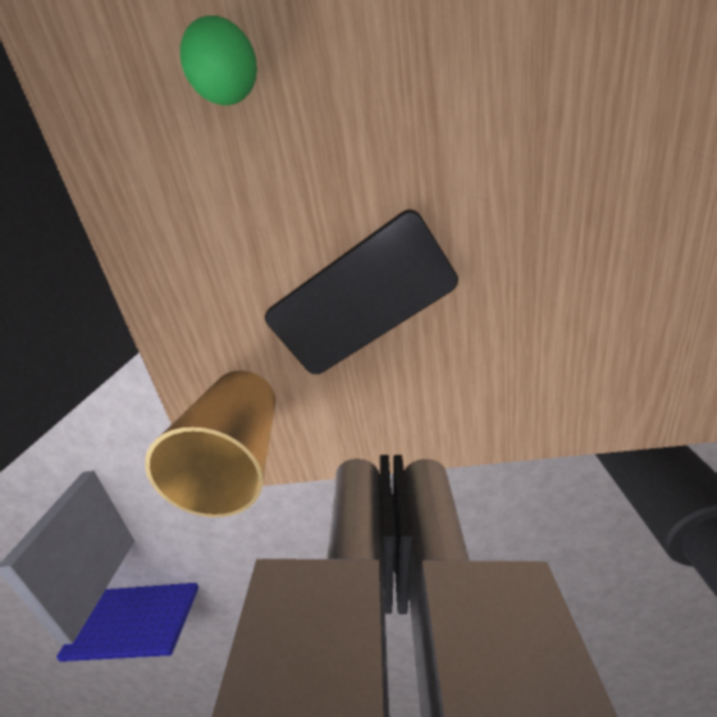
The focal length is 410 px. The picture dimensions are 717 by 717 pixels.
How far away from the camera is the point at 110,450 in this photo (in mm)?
1620

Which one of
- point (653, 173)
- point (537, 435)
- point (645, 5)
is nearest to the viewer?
point (645, 5)

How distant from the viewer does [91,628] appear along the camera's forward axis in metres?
1.845

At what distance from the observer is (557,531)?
1.741 metres

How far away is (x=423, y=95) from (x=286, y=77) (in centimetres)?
8.8

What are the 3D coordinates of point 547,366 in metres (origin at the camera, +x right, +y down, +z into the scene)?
(0.159, 0.007, 0.347)

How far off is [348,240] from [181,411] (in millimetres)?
222

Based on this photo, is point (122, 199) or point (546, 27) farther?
point (122, 199)

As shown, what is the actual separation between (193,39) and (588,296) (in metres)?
0.309

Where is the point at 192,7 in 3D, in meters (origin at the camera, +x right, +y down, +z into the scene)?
(-0.099, -0.211, 0.246)

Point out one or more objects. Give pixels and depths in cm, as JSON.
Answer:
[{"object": "phone", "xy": [362, 293], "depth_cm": 31.5}, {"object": "cup", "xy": [213, 460], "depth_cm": 33.8}, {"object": "ball", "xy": [218, 60], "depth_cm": 22.3}]

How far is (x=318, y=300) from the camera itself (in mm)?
318

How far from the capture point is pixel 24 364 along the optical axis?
0.594 m

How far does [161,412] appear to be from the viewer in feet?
5.020

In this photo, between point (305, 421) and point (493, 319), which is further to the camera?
point (305, 421)

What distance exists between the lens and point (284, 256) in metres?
0.312

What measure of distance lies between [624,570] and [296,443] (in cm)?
209.3

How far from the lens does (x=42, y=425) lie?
0.610m
